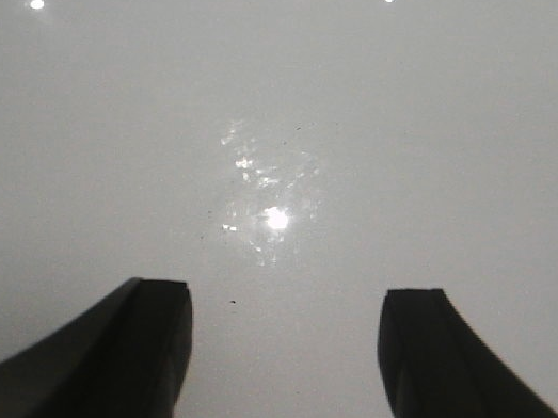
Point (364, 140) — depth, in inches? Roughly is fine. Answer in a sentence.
From the viewpoint of this photo, point (364, 140) is 16 inches away.
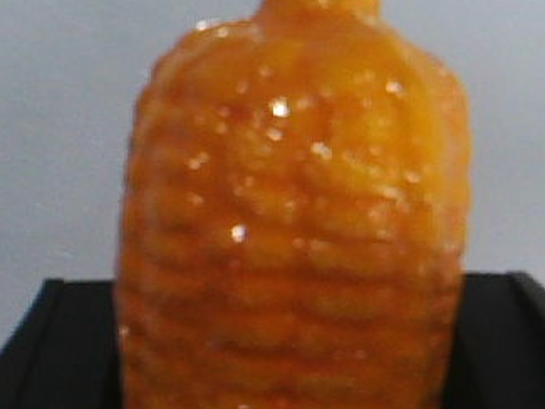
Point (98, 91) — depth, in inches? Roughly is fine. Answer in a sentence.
From the viewpoint of this photo, point (98, 91) is 7 inches away.
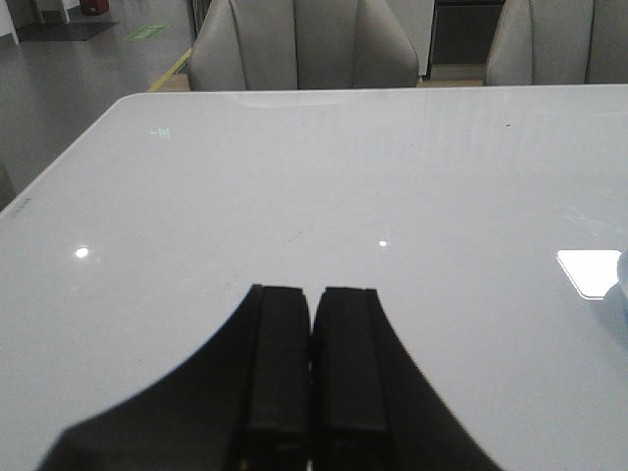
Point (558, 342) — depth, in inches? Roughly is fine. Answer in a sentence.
From the viewpoint of this photo, point (558, 342) is 14 inches away.
